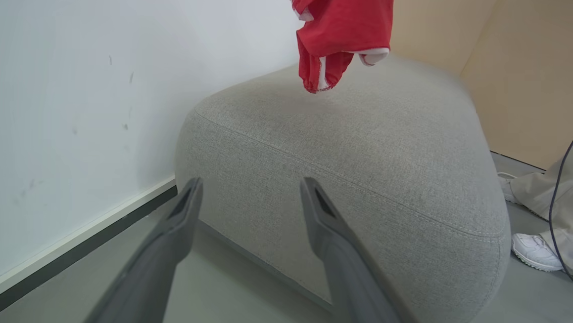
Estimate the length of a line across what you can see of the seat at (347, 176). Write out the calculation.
Actual size ≈ 51.0 cm
Endpoints: (182, 126), (510, 227)
Size in pixels = √((510 - 182)² + (227 - 126)²) = 343 px
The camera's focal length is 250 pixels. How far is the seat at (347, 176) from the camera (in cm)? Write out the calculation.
Depth = focal length × actual size / size in pixels = 250 × 51.0 / 343 = 37.2 cm
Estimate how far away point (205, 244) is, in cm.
59.1
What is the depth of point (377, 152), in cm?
35.1
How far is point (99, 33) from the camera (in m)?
0.385
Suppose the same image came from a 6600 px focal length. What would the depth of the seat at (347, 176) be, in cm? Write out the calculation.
Depth = focal length × actual size / size in pixels = 6600 × 51.0 / 343 = 981.3 cm
